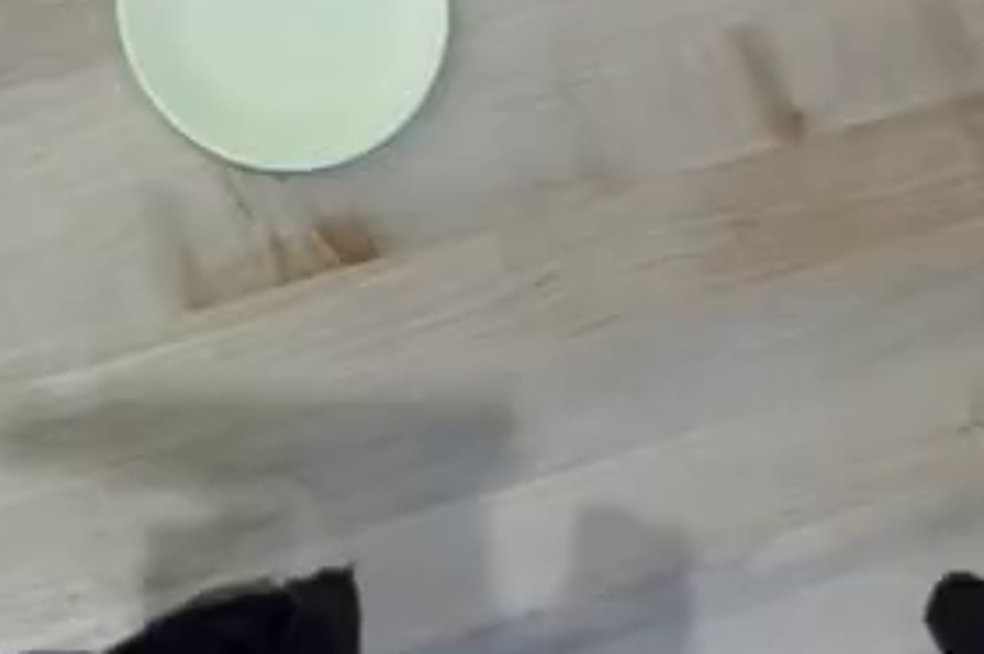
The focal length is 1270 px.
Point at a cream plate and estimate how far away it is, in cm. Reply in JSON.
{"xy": [281, 8], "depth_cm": 44.6}
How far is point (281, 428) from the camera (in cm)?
45.2
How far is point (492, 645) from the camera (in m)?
0.460
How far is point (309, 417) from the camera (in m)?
0.453
